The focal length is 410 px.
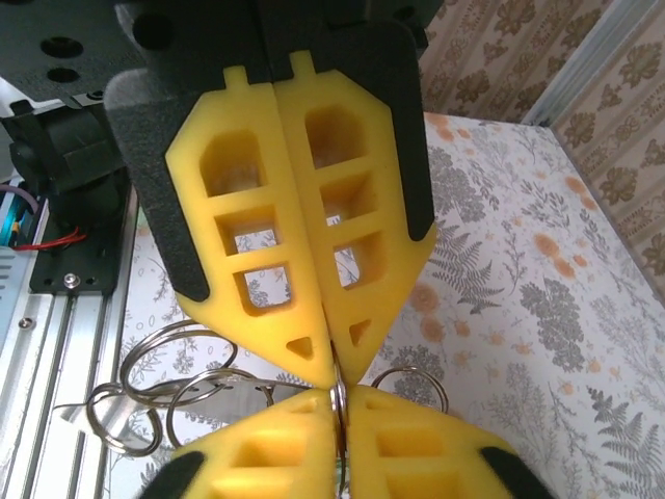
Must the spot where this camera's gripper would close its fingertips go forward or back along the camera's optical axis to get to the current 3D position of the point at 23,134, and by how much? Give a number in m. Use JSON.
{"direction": "forward", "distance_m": 0.212}

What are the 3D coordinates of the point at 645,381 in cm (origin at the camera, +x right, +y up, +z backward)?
(38.3, -16.3, -49.5)

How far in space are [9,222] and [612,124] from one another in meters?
0.89

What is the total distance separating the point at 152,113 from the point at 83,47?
2.6 centimetres

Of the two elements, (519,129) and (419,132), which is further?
(519,129)

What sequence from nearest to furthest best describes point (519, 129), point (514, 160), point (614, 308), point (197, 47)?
point (197, 47)
point (614, 308)
point (514, 160)
point (519, 129)

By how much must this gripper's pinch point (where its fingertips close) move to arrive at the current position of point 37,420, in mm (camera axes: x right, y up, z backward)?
(-240, -102, -229)

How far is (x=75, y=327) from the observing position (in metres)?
0.37

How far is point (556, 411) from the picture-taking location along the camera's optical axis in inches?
17.41

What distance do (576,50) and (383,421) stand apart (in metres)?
0.87

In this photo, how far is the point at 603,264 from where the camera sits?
598 mm

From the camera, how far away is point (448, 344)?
0.46 meters

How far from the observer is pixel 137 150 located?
65 mm

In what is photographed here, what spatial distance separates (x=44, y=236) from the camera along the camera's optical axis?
0.40m

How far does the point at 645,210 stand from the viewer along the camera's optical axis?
64.7cm

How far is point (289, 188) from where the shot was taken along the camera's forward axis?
0.236 feet

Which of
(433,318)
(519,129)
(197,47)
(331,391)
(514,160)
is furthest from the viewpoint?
(519,129)

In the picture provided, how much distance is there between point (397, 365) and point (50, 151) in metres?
0.37

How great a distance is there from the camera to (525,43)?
0.70 m

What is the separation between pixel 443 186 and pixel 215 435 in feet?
1.90

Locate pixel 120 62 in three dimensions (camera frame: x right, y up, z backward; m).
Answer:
(-0.044, 0.038, -0.082)

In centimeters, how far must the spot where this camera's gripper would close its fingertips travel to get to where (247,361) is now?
31.7

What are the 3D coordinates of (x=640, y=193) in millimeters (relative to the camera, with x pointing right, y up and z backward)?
(499, 90, -656)

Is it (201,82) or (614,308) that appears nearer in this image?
(201,82)

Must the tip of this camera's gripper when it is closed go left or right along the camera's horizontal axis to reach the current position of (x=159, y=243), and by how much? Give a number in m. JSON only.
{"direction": "left", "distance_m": 0.032}

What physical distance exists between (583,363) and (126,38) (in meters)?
0.56

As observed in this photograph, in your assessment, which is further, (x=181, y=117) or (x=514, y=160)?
(x=514, y=160)
